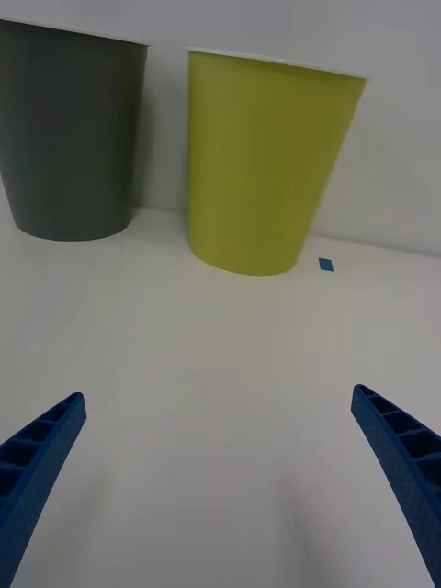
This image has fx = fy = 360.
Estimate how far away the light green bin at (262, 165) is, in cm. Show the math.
Actual size: about 22.7 cm
Edge pixels: (247, 273), (278, 63)
Apparent size = sqrt((278 - 247)^2 + (273 - 63)^2) = 212 px
Distance from the camera = focal length * actual size / apparent size = 360 * 22.7 / 212 = 38.5 cm
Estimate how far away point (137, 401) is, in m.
0.27
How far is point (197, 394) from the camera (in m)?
0.28
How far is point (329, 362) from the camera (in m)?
0.34
